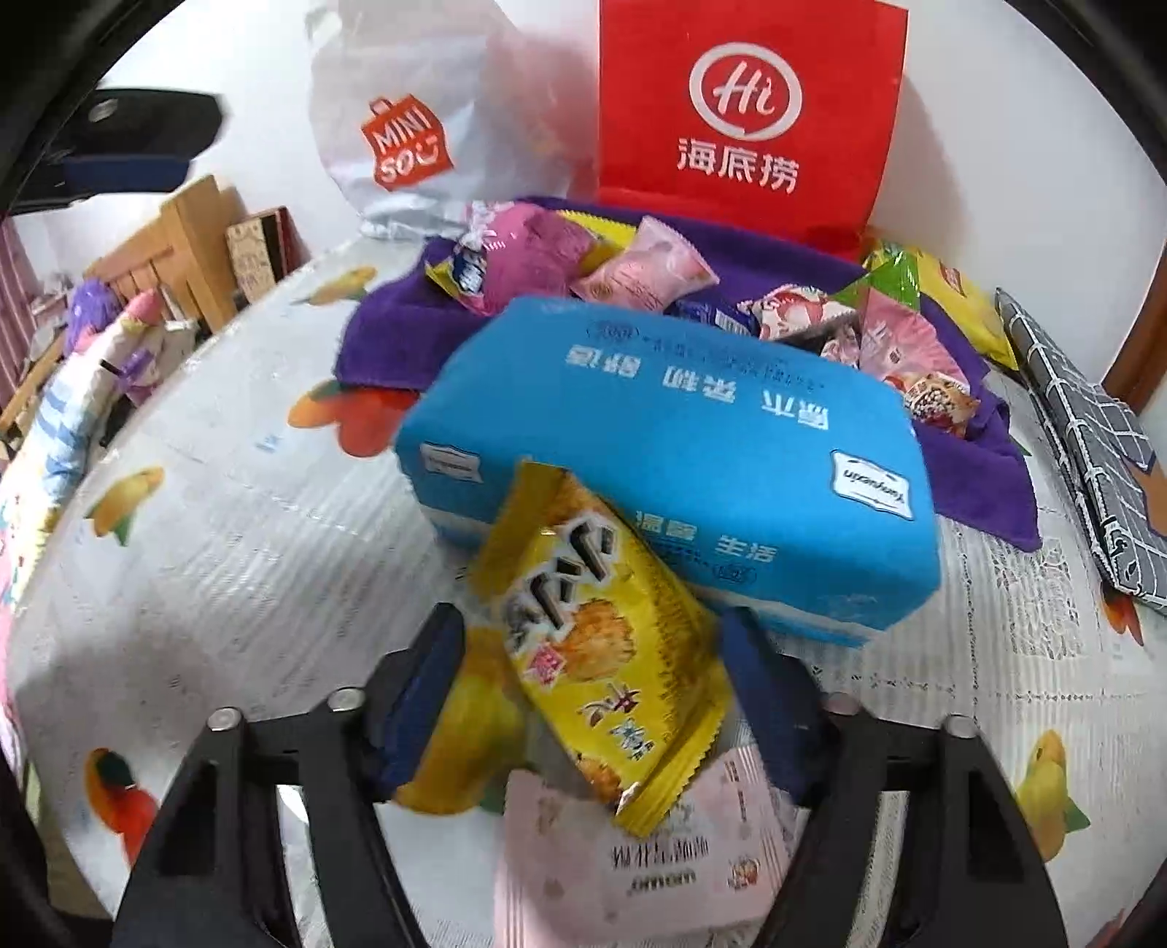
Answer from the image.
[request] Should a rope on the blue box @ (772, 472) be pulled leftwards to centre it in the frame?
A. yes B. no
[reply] A
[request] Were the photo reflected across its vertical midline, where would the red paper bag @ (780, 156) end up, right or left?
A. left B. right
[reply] A
